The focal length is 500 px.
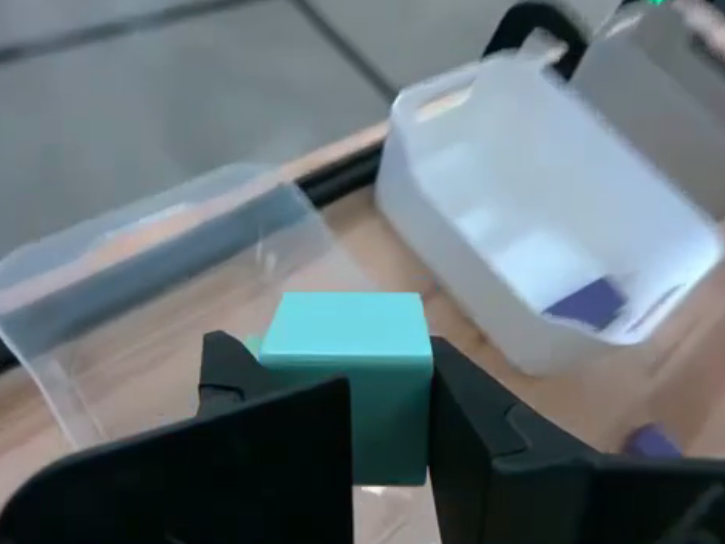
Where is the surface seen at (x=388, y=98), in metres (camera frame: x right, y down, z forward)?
(0.091, -0.594, 1.718)

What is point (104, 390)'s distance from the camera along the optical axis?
25.7 centimetres

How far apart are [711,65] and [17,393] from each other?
0.605 metres

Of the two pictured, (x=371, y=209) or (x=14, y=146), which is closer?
(x=371, y=209)

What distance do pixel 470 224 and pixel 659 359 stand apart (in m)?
0.164

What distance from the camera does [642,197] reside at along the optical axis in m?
0.336

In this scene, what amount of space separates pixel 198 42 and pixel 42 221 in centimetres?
81.1

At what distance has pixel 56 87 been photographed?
1.401 m

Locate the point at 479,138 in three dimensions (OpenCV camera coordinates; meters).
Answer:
(0.095, -0.108, 0.405)

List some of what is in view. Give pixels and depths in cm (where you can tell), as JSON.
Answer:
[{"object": "teal block", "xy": [348, 363], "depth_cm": 8.7}, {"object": "clear bin", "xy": [161, 289]}]

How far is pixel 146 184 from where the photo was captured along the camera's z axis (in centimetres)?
130.3

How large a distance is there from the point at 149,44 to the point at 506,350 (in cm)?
166.0

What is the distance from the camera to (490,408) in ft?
0.240

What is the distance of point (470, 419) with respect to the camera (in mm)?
70

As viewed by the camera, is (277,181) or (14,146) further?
(14,146)

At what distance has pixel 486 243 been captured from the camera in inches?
14.31

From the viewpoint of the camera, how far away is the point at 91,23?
5.105 ft

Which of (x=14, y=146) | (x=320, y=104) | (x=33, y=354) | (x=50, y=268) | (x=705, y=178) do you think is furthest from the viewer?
(x=320, y=104)
